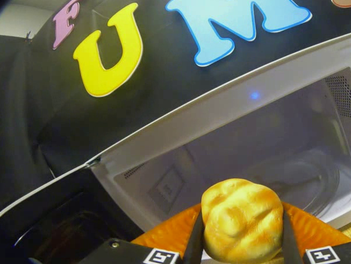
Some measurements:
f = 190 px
From this vantage point, how far off is the golden bread roll at pixel <242, 220>? 3.8 inches
Quick one: the surface at <130, 87> nearer the lens than the orange plate at pixel <313, 230>? Return a boolean. false
Roughly how much farther back than the surface at <175, 232> is the surface at <330, 199>? 2.5 inches
Where along the depth axis is the surface at <106, 142>, counting from the camera? 24.0 inches
What's the z-distance of the surface at <144, 20> from the camera? 19.7 inches
How far into the scene is the surface at <170, 59>, counting from the camera? 19.4 inches
